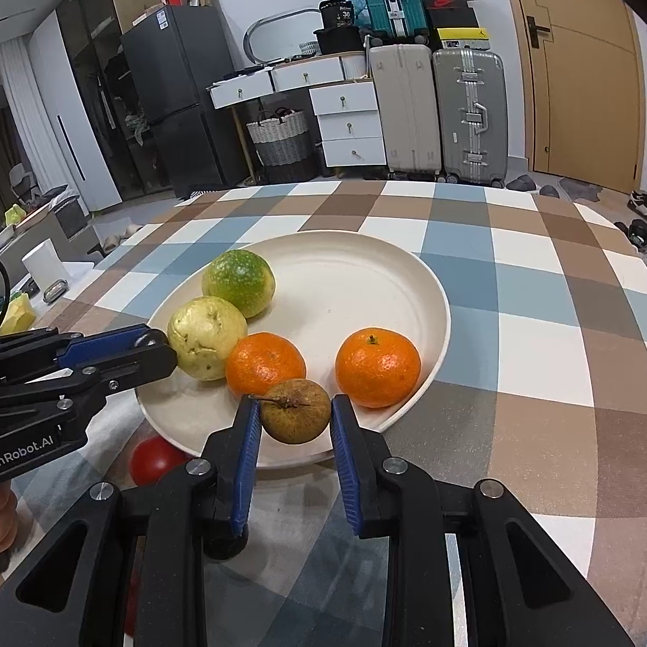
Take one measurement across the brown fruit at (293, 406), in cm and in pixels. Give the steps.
True size ≈ 2.7 cm
Endpoints: (283, 381), (308, 442)
Apparent size = √((308 - 283)² + (442 - 381)²) = 66 px
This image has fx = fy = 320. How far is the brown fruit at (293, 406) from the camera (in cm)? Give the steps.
Distance = focal length × true size / apparent size = 320 × 2.7 / 66 = 13.1 cm
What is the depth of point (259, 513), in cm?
14.5
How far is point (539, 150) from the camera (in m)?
1.473
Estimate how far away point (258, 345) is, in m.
0.174
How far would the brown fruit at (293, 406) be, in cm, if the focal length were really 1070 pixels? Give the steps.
Distance = focal length × true size / apparent size = 1070 × 2.7 / 66 = 43.8 cm
